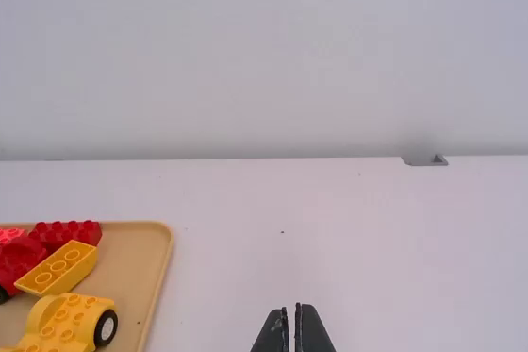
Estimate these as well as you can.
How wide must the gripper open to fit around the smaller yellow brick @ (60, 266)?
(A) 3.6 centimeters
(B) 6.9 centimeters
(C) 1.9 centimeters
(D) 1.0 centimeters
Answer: (A)
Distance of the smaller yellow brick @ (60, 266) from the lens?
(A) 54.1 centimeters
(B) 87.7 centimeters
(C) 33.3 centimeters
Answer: (C)
